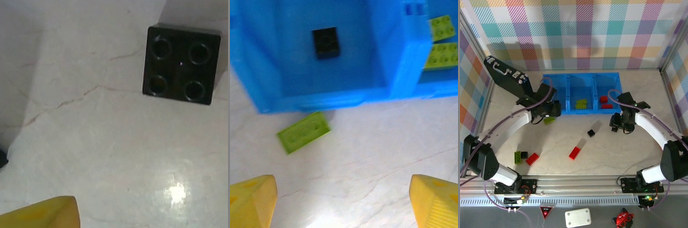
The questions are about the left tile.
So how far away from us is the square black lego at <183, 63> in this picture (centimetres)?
Roughly 14.2 cm from the viewpoint.
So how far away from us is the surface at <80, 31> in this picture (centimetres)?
Roughly 17.4 cm from the viewpoint.
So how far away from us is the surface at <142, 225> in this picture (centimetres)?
Roughly 20.3 cm from the viewpoint.
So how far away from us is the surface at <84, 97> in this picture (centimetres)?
Roughly 18.6 cm from the viewpoint.
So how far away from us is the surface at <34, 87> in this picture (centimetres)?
Roughly 19.4 cm from the viewpoint.
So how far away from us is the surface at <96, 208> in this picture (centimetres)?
Roughly 20.9 cm from the viewpoint.
